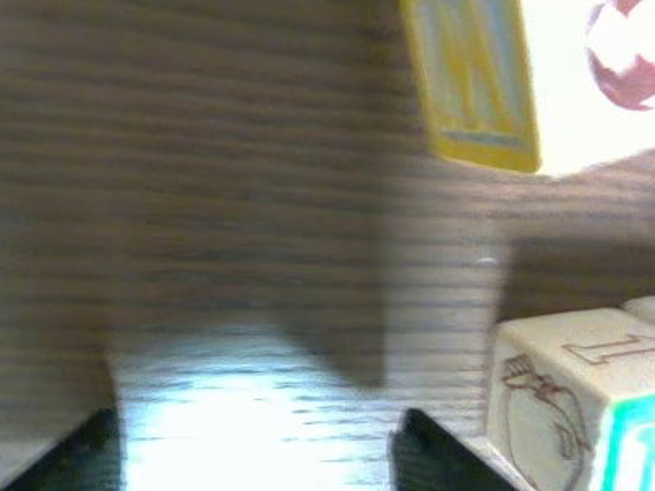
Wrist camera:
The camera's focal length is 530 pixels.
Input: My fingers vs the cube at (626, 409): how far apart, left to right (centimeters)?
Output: 5.8 cm to the right.
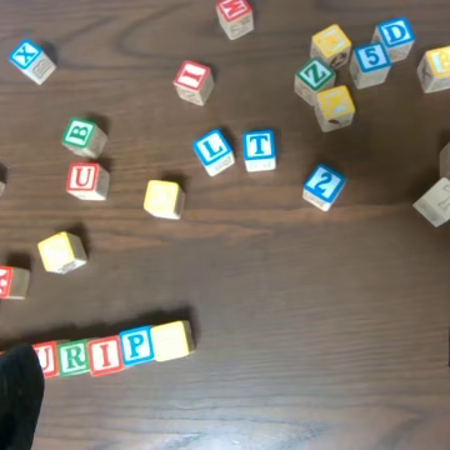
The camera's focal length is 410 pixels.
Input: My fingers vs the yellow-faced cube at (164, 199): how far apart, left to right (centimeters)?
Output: 7.2 cm to the left.
